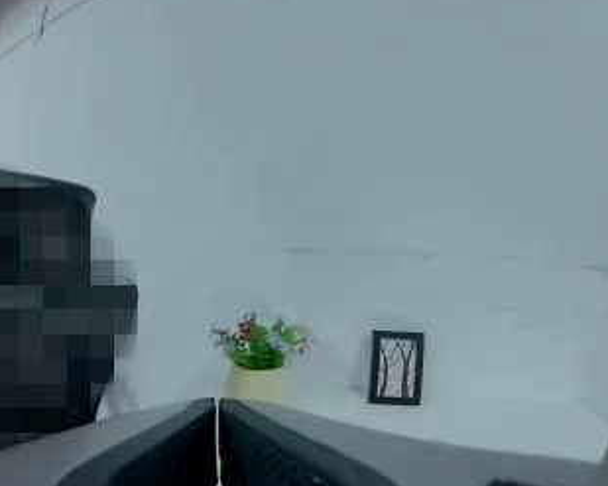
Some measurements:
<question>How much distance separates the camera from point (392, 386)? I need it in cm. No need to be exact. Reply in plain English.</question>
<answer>Seen from the camera, point (392, 386) lies at a depth of 60 cm.</answer>
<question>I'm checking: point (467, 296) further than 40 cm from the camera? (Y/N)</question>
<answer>Y</answer>
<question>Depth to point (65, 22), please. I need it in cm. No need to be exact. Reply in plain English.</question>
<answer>The camera sees point (65, 22) at a depth of 91 cm.</answer>
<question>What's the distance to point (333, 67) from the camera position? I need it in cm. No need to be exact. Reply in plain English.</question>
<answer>From where the picture was taken, point (333, 67) is about 71 cm away.</answer>
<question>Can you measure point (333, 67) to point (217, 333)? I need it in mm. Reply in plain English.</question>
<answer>Taking depth into account, point (333, 67) and point (217, 333) are 681 mm apart.</answer>
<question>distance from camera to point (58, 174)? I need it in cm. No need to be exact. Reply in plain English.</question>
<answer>The camera is separated from point (58, 174) by 86 cm.</answer>
